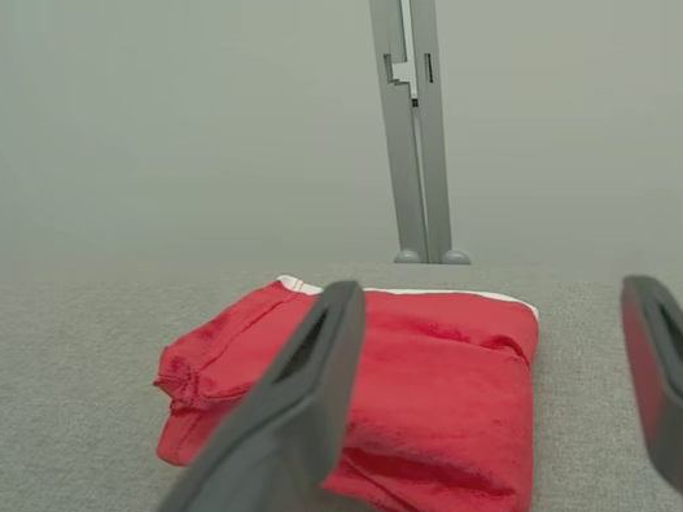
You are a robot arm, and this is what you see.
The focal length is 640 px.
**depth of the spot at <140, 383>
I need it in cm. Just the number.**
42

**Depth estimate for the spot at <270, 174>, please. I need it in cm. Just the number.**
91

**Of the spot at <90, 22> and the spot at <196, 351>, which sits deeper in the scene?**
spot at <90, 22>

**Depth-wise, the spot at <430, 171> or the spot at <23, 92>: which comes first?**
spot at <430, 171>

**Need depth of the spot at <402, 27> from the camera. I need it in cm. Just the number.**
77

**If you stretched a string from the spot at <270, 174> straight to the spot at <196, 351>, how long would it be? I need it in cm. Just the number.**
64

